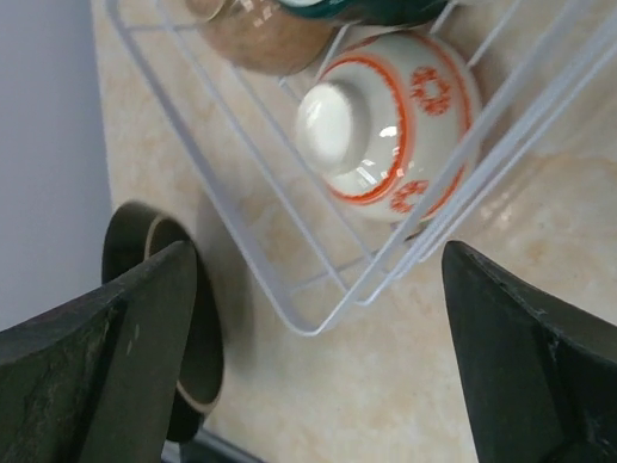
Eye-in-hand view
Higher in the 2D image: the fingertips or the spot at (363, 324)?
The fingertips.
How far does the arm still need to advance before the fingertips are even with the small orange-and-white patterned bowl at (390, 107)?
112 mm.
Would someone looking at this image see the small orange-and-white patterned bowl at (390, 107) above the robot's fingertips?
Yes.
